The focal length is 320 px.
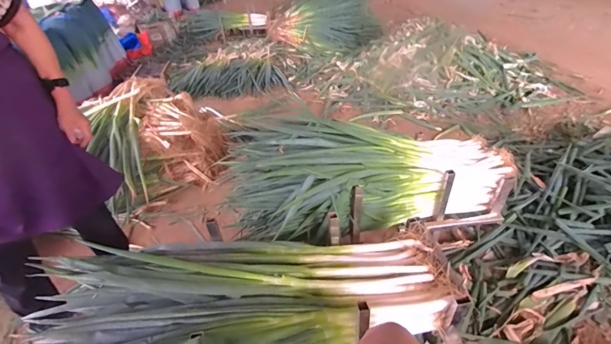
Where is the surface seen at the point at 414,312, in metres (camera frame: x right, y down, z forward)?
(0.267, 0.342, 0.774)

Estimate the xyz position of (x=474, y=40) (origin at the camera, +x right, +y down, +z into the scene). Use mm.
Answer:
(1131, -878, 2119)

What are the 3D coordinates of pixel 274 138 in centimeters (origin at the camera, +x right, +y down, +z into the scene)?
(-10.1, -11.0, 104.9)

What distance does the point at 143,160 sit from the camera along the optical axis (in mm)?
1544

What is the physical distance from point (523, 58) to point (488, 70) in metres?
0.437

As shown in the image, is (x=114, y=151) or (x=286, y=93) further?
(x=286, y=93)

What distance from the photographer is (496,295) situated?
3.342 ft

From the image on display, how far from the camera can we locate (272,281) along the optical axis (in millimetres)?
738

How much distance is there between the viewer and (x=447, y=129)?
179.2 cm

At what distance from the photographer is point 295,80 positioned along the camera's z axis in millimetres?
2577

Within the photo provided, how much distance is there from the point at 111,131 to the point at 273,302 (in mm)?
1277

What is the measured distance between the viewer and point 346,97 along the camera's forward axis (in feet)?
7.571

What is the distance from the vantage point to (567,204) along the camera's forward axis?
1161mm

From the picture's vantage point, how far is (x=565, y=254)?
1.085 m

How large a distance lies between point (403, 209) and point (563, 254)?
57.6cm

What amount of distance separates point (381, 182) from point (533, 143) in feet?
3.527

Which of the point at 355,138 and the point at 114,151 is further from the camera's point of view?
the point at 114,151

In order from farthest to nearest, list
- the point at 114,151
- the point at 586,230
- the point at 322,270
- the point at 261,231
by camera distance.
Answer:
the point at 114,151
the point at 586,230
the point at 261,231
the point at 322,270

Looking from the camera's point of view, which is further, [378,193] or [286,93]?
[286,93]

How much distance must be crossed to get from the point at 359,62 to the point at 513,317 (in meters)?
2.076

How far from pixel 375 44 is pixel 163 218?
6.768ft

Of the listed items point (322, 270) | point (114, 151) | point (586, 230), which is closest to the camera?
point (322, 270)

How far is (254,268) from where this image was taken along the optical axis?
0.762 metres
